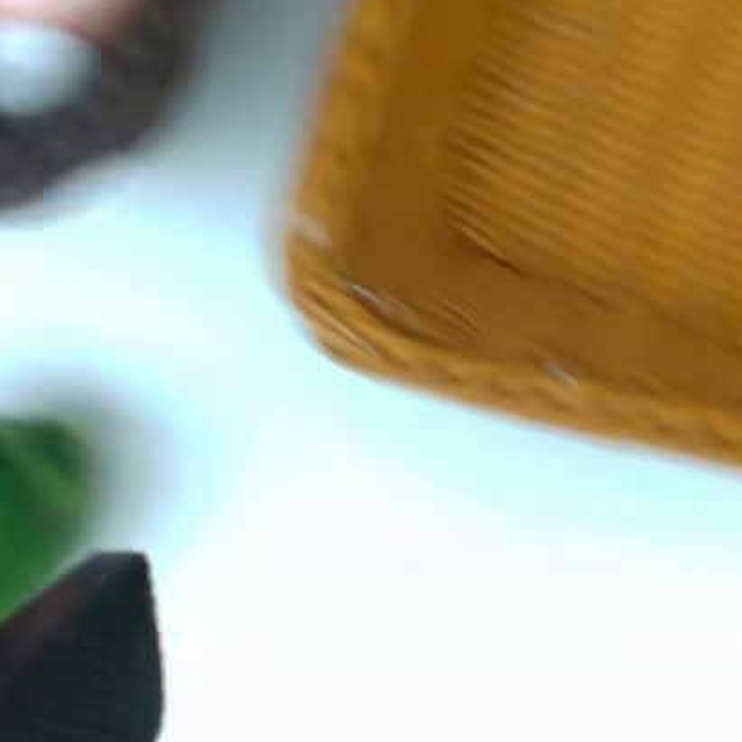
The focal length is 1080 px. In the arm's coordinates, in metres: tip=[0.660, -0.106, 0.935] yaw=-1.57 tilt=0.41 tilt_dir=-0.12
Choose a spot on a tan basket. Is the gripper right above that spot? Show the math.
Tan basket: at (632, 123)
Where the gripper would land: (481, 431)
Gap right in the picture ≈ 0.046 m
Gap up in the picture ≈ 0.093 m
Picture right, in the arm's axes = (cos(yaw), sin(yaw)) = (cos(-1.57), sin(-1.57)) = (0.001, -1.000)
Picture up, in the arm's axes = (-sin(yaw), cos(yaw)) = (1.000, 0.001)
Move = gap right × picture right + gap up × picture up = 0.046 × (0.001, -1.000) + 0.093 × (1.000, 0.001) = (0.093, -0.046) m
New position = tip + move = (0.660, -0.106) + (0.093, -0.046) = (0.753, -0.152) m
Distance to move = √(0.093² + (-0.046)²) = 0.104 m
Lined up (within 0.02 m)? 0.104 ≥ 0.02, so no
